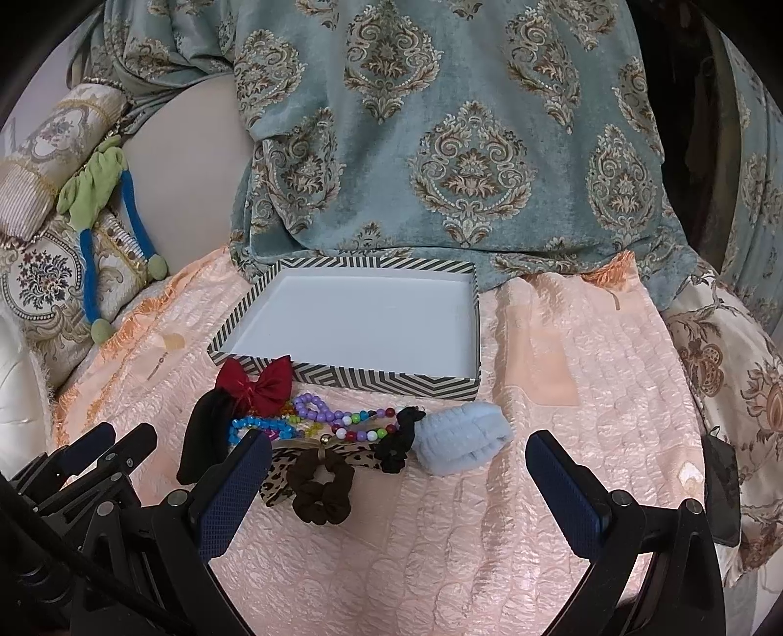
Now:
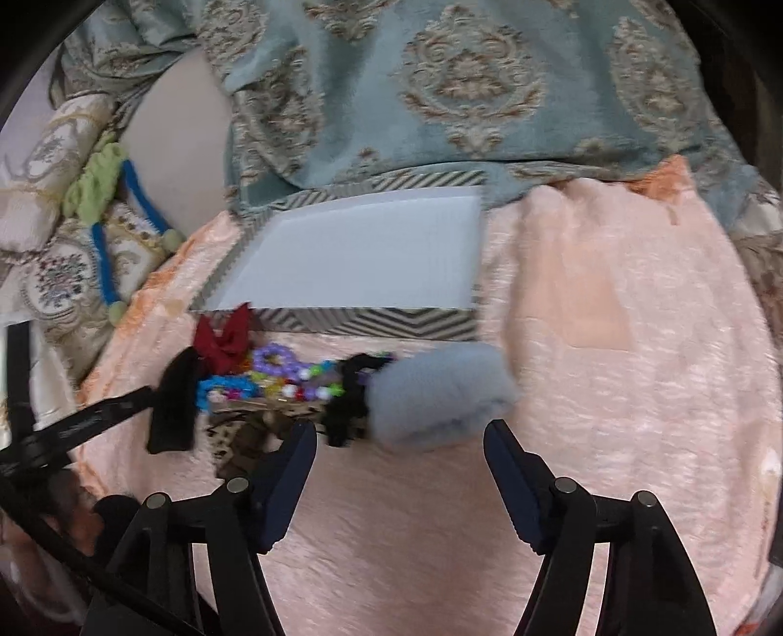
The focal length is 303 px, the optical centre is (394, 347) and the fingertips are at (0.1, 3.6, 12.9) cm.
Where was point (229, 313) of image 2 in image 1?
[264, 362]
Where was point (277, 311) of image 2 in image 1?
[316, 367]
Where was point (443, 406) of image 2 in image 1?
[469, 443]
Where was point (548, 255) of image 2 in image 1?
[522, 339]
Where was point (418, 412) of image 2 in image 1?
[455, 446]
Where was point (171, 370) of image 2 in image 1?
[200, 407]
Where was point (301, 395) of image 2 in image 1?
[352, 437]
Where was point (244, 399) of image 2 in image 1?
[292, 439]
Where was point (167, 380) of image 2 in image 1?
[199, 417]
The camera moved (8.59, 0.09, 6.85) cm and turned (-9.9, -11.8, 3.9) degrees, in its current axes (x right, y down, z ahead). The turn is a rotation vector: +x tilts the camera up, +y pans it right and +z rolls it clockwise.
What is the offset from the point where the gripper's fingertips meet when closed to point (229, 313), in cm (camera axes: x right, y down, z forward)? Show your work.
In image 1: (264, 362)
Lens distortion: too large to triangulate
Depth by eye: about 27.6 cm
Right of the camera: about -17.0 cm
Down from the camera: about -3.5 cm
From the fingertips = (right, down, depth) - fingertips = (-17.0, -3.5, 27.6) - (0.1, 3.6, 12.9) = (-17.1, -7.1, 14.7) cm
Between the fingers? no
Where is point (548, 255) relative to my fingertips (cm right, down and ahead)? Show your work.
In image 1: (522, 339)
Lens distortion: too large to triangulate
Depth by eye: about 22.1 cm
Right of the camera: about 12.9 cm
Down from the camera: about -7.7 cm
From the fingertips = (right, down, depth) - fingertips = (12.9, -7.7, 22.1) - (0.1, 3.6, 12.9) = (12.8, -11.3, 9.2) cm
Between the fingers? no
